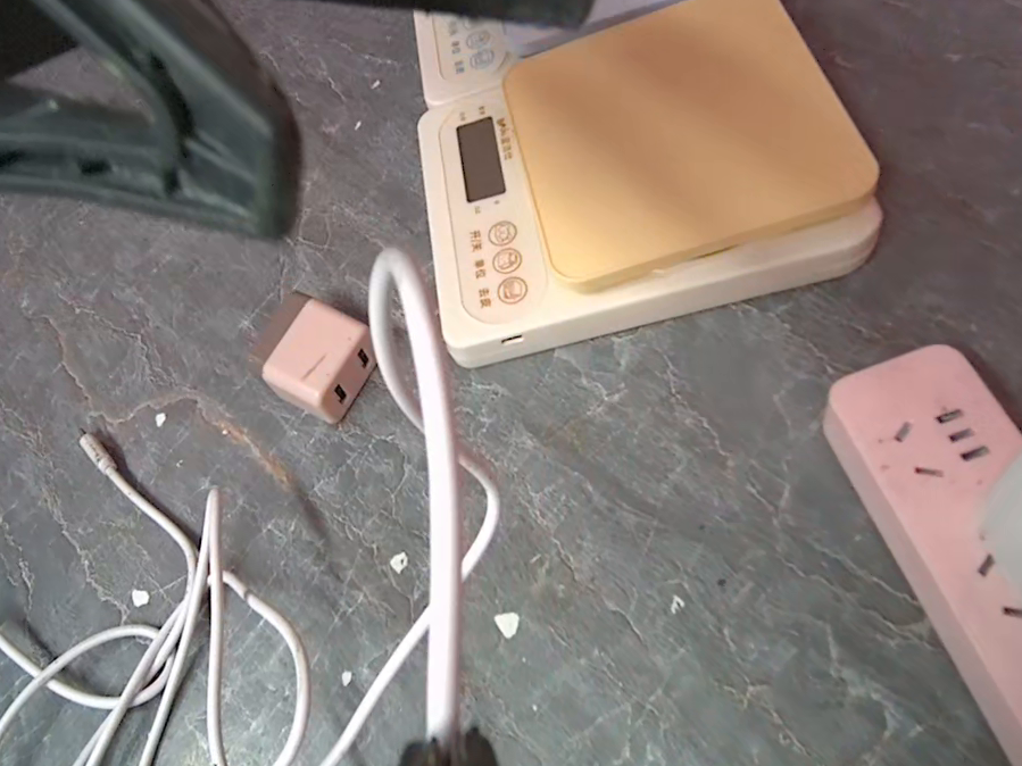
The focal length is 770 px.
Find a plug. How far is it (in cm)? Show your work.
Location: (316, 346)
Endpoints: (291, 403), (337, 310)
Size in pixels = sqrt((337 - 291)^2 + (403 - 310)^2) = 104 px
Actual size ≈ 4.2 cm
Distance from the camera = focal length * actual size / size in pixels = 770 * 4.2 / 104 = 31.1 cm
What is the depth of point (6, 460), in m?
0.385
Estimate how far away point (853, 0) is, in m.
0.368
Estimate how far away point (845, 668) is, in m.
0.242
